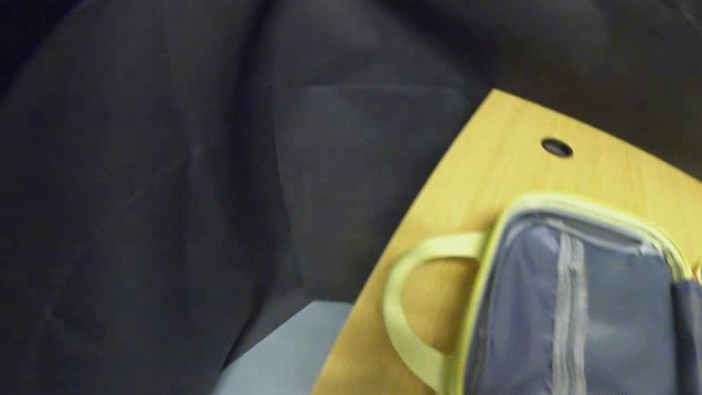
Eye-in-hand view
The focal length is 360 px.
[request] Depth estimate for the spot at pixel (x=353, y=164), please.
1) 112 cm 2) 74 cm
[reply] 2)
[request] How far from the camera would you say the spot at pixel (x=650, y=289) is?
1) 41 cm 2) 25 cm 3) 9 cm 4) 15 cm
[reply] 2)
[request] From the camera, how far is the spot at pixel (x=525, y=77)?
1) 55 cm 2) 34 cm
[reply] 1)
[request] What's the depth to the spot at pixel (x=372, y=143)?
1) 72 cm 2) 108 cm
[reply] 1)
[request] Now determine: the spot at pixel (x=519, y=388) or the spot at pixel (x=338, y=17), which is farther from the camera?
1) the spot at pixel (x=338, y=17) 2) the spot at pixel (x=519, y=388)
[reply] 1)
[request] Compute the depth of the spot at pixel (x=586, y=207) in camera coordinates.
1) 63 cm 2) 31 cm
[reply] 2)
